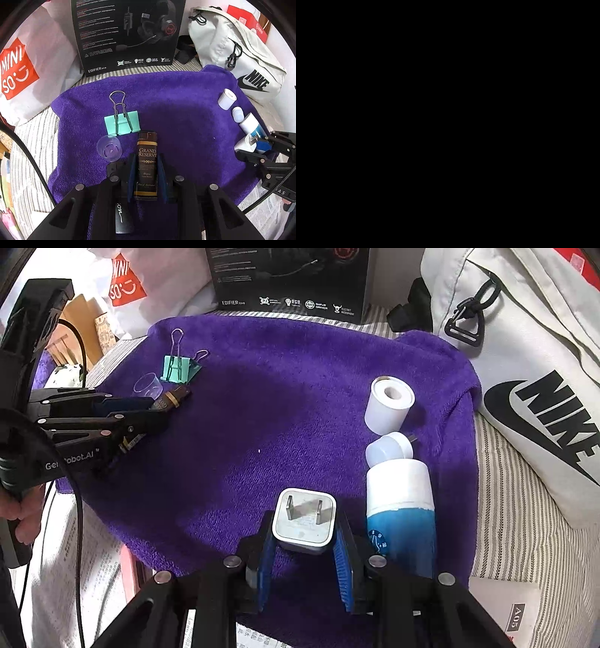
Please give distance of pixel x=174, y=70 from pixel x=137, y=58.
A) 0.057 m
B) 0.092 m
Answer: B)
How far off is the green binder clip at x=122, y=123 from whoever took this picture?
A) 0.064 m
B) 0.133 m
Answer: B)
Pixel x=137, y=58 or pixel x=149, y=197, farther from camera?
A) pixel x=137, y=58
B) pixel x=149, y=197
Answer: A)
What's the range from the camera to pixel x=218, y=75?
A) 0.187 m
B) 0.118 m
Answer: A)
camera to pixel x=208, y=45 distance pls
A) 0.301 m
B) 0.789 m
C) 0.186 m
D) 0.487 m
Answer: C)
